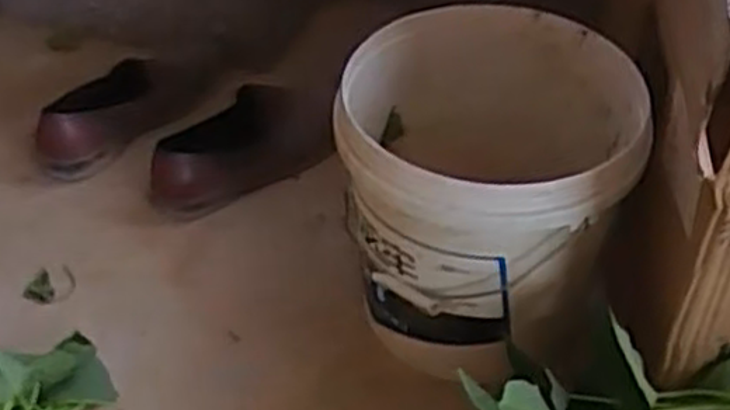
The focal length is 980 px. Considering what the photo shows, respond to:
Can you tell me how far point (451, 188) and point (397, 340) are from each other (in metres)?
0.228

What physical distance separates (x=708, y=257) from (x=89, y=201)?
2.249 feet

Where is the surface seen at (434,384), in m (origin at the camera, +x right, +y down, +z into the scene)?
(0.064, 0.165, 0.900)

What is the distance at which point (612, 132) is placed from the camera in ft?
2.949

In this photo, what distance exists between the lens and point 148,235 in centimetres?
106.2

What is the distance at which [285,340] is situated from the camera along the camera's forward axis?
96.2 centimetres

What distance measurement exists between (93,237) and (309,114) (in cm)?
27.5

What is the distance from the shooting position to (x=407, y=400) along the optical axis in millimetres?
892

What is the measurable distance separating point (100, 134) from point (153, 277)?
0.201 meters

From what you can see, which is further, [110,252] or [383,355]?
[110,252]

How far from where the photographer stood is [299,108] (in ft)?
3.653

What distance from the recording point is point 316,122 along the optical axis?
1.121 m

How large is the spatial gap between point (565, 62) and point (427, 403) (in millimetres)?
336

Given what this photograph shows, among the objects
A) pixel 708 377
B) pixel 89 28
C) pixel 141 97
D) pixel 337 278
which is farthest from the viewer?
pixel 89 28

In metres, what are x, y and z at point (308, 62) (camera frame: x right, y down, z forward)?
(-0.073, -0.184, 1.268)

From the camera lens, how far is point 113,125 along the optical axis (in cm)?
112.6

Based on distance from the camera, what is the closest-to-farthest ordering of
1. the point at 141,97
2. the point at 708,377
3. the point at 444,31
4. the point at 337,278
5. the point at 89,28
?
the point at 708,377, the point at 444,31, the point at 337,278, the point at 141,97, the point at 89,28

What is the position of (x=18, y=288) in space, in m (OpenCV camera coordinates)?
(-0.356, 0.086, 1.008)

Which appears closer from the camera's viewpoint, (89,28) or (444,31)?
(444,31)

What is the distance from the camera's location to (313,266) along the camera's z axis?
1040 millimetres

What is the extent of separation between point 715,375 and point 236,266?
19.73 inches

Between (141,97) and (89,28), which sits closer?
(141,97)

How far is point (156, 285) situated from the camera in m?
1.006
